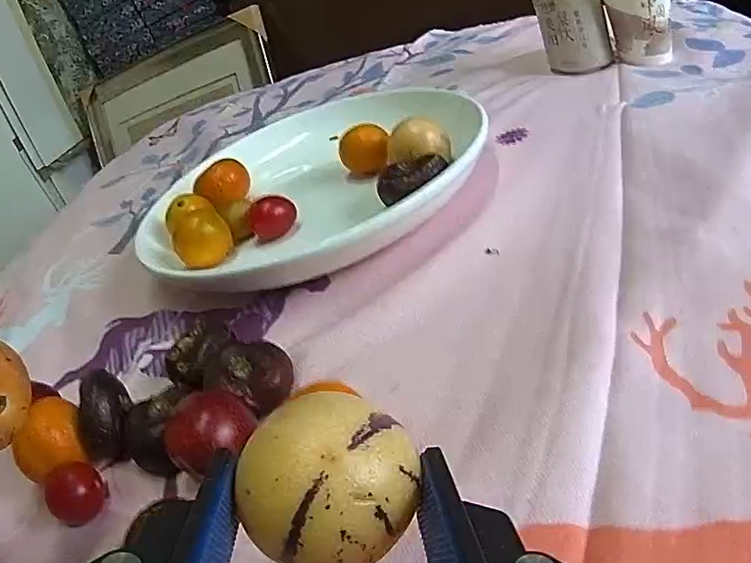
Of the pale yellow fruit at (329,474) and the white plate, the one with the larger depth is the white plate.
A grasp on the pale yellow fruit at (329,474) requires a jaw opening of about 0.037 m.
